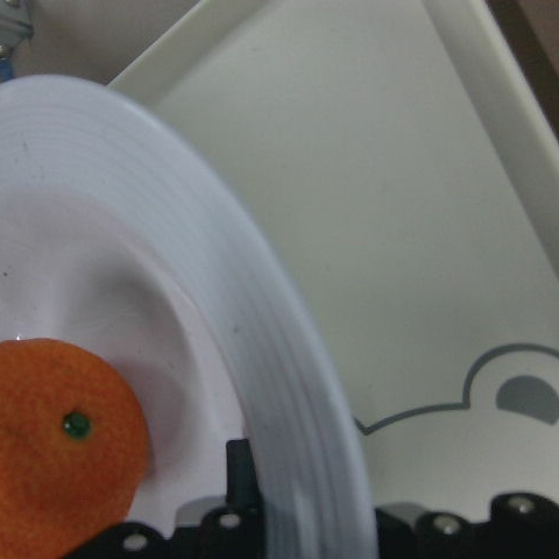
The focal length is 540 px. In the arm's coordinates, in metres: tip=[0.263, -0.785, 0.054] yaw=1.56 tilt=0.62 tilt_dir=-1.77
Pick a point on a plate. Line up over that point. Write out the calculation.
Plate: pixel (68, 220)
Going straight down, the gripper lands at: (326, 435)
Gap right in the picture ≈ -0.050 m
Gap up in the picture ≈ 0.077 m
Picture right, in the arm's axes = (cos(yaw), sin(yaw)) = (cos(1.56), sin(1.56)) = (0.011, 1.000)
Picture up, in the arm's axes = (-sin(yaw), cos(yaw)) = (-1.000, 0.011)
Move = gap right × picture right + gap up × picture up = -0.050 × (0.011, 1.000) + 0.077 × (-1.000, 0.011) = (-0.078, -0.049) m
Goal = tip + move = (0.263, -0.785) + (-0.078, -0.049) = (0.185, -0.834) m
Length of the move = √((-0.078)² + (-0.049)²) = 0.092 m
Lined up before moving (within 0.02 m)? 0.092 ≥ 0.02, so no
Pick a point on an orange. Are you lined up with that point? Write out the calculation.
Orange: pixel (18, 457)
Going straight down, the gripper lands at: (326, 435)
Gap right in the picture ≈ -0.049 m
Gap up in the picture ≈ 0.010 m, after correcting for the viewing angle (in raw pixels, the point is below the landing spot)
Picture right, in the arm's axes = (cos(yaw), sin(yaw)) = (cos(1.56), sin(1.56)) = (0.011, 1.000)
Picture up, in the arm's axes = (-sin(yaw), cos(yaw)) = (-1.000, 0.011)
Move = gap right × picture right + gap up × picture up = -0.049 × (0.011, 1.000) + 0.010 × (-1.000, 0.011) = (-0.011, -0.049) m
Goal = tip + move = (0.263, -0.785) + (-0.011, -0.049) = (0.252, -0.834) m
Length of the move = √((-0.011)² + (-0.049)²) = 0.050 m
Lined up (within 0.02 m)? 0.050 ≥ 0.02, so no
